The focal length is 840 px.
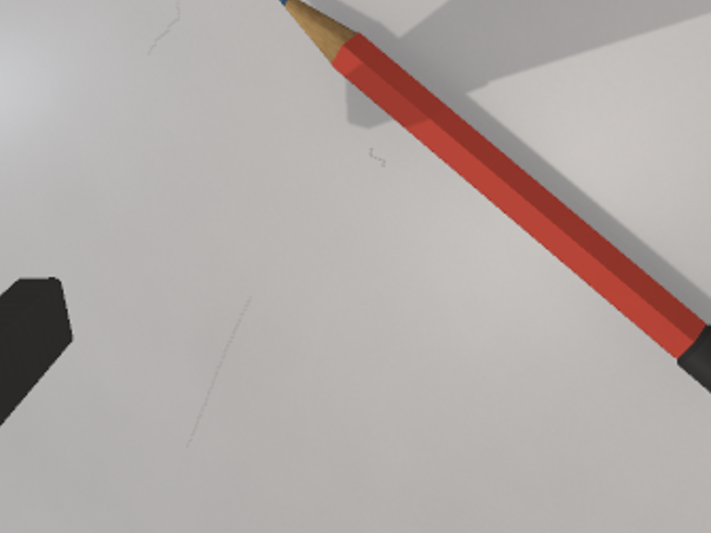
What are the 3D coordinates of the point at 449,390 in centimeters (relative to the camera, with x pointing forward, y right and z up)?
(15.7, 1.7, -2.3)

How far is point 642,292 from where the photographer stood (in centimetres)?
12.3

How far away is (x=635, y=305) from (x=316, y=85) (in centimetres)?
6.6

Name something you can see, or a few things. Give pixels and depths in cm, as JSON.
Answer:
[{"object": "pencil", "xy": [530, 204], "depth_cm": 12.6}]

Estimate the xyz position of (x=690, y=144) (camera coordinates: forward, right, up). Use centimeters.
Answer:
(11.7, 4.9, 1.8)

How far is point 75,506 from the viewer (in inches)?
9.08

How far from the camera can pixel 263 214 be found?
16.4 centimetres

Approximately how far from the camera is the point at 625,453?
5.61 inches

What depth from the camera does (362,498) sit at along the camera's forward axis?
178mm

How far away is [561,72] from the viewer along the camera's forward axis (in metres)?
0.124

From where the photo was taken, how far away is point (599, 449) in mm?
145

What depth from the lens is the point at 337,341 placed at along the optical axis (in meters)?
0.166
